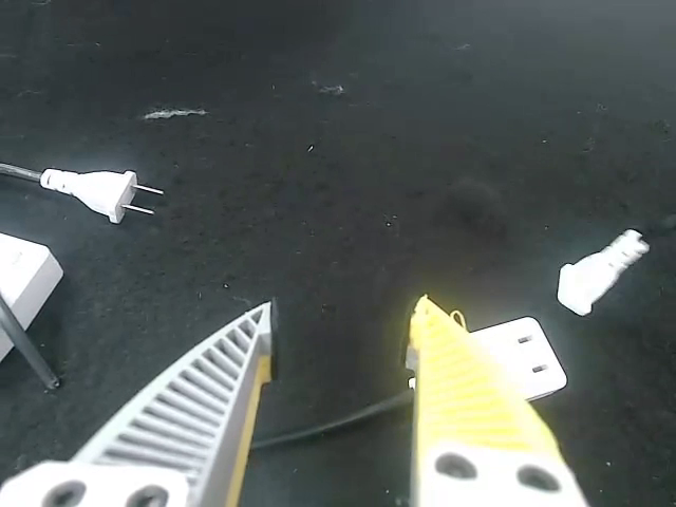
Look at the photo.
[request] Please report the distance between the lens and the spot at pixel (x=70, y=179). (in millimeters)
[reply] About 221 mm
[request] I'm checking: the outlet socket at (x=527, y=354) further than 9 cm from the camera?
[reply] Yes
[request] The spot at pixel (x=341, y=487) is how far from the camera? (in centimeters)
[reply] About 16.9 cm
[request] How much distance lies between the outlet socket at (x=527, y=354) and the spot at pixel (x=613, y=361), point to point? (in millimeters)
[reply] About 56 mm
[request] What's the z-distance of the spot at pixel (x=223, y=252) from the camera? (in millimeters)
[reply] About 222 mm
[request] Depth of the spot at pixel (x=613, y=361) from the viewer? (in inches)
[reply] About 8.3 in
